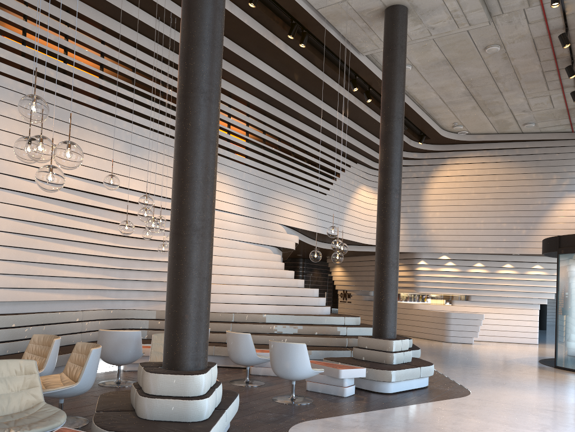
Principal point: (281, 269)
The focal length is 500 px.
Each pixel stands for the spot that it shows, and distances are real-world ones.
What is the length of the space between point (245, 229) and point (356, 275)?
29.8 ft

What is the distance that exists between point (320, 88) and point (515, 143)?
22.8 feet

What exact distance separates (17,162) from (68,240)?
4.58 feet

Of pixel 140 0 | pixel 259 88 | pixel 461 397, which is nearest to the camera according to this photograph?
pixel 461 397

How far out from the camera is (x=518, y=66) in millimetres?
10092

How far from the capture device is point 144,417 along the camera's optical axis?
384cm

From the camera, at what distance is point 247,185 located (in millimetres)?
10345

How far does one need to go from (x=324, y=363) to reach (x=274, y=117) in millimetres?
6234

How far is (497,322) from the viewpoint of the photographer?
15735mm

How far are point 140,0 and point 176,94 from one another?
165cm

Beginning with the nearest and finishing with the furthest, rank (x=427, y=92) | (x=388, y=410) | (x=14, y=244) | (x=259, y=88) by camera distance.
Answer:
(x=388, y=410), (x=14, y=244), (x=259, y=88), (x=427, y=92)

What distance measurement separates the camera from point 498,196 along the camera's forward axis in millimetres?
14577

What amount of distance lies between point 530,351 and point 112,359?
37.4 feet

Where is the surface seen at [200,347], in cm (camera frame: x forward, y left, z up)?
(411, 67, -64)

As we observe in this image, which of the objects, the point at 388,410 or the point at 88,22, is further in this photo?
the point at 88,22

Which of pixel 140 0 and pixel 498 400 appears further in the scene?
pixel 140 0

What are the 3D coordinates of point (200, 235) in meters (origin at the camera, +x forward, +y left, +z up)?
(4.11, 0.68, 0.28)

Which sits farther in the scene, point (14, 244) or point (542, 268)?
point (542, 268)

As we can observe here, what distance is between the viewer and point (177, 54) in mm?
8623

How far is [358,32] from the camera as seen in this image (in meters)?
8.79

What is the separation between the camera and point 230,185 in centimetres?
989

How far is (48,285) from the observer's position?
714 centimetres

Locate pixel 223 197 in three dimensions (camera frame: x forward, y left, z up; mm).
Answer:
(9722, 1150, 1410)
